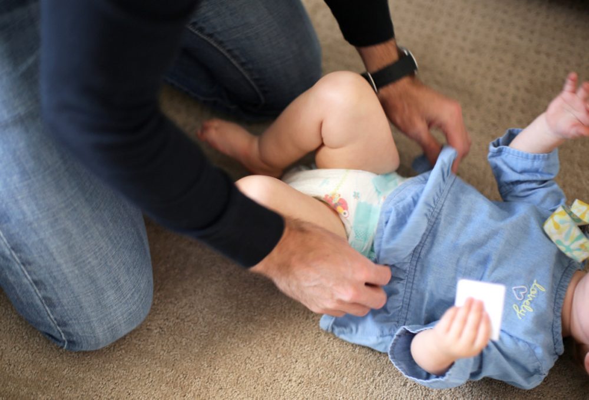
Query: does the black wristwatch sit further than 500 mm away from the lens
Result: yes
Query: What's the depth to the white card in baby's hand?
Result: The camera sees the white card in baby's hand at a depth of 867 mm.
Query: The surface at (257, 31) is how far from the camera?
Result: The camera is separated from the surface at (257, 31) by 1114 mm.
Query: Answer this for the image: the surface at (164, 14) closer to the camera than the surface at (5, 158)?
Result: yes
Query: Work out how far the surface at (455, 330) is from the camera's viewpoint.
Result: Looking through the camera, the surface at (455, 330) is about 851 mm away.
